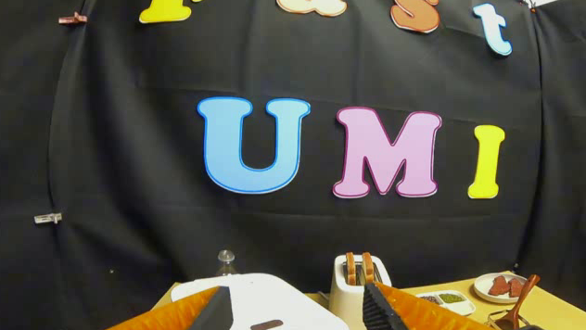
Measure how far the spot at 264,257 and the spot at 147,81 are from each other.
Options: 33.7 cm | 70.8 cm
70.8 cm

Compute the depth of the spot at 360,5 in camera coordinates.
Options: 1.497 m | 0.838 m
0.838 m

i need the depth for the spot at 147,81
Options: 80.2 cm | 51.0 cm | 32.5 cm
80.2 cm

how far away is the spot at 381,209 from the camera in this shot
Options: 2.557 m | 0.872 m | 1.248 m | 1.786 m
0.872 m

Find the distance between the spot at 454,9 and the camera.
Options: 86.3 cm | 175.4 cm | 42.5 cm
86.3 cm

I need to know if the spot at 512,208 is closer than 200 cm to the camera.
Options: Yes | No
Yes

